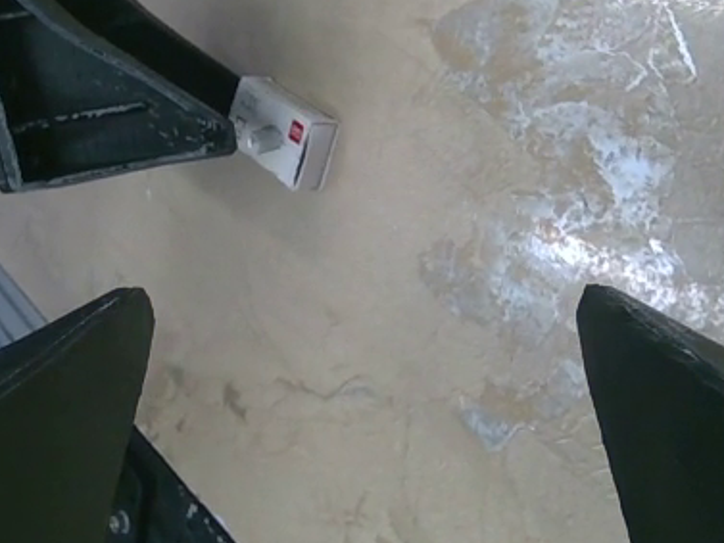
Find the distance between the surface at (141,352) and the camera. 14.6 cm
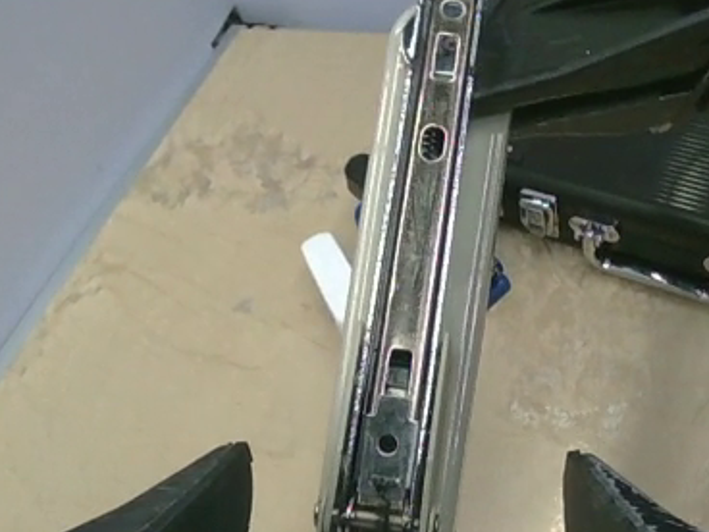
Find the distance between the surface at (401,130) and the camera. 18.3 cm
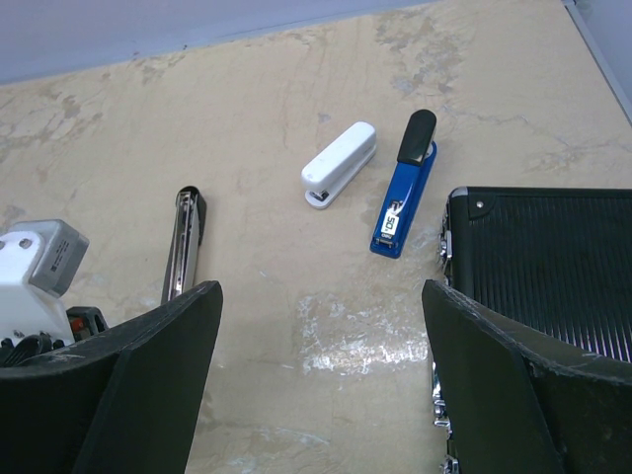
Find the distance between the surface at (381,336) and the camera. 36.9 cm
